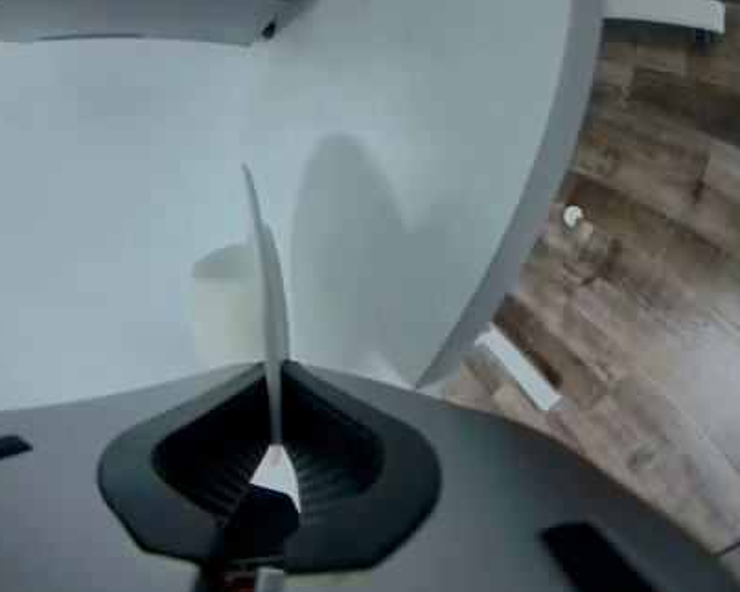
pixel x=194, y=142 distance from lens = 437 mm
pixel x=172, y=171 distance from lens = 455 mm
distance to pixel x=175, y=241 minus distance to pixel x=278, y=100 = 294 mm
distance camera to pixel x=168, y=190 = 477 mm
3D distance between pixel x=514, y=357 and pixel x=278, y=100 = 832 mm
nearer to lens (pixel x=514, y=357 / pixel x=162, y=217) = pixel x=162, y=217
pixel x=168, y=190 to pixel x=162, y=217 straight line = 76 mm
